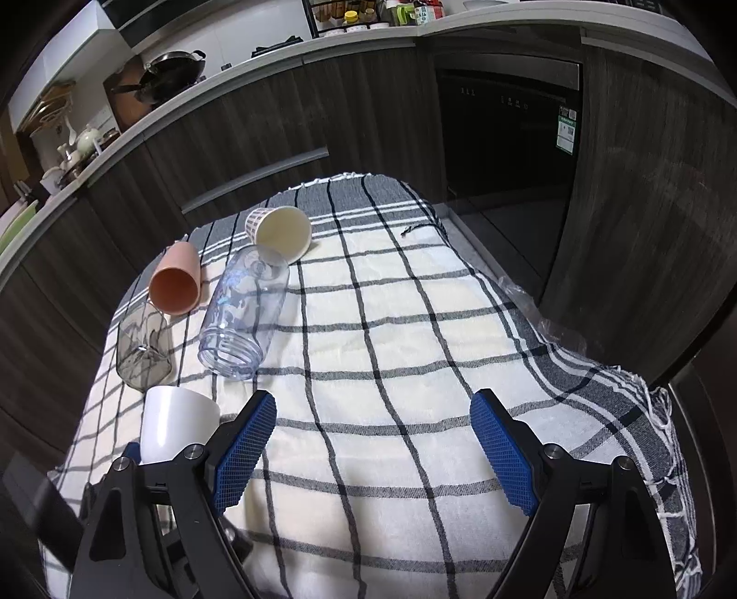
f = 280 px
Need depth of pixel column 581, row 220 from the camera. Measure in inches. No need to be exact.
about 16 in
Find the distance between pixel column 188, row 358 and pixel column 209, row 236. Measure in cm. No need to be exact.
about 29 cm
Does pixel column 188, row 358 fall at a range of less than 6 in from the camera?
no
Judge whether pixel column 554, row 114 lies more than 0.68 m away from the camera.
no
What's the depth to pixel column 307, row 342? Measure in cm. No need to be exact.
about 26 cm
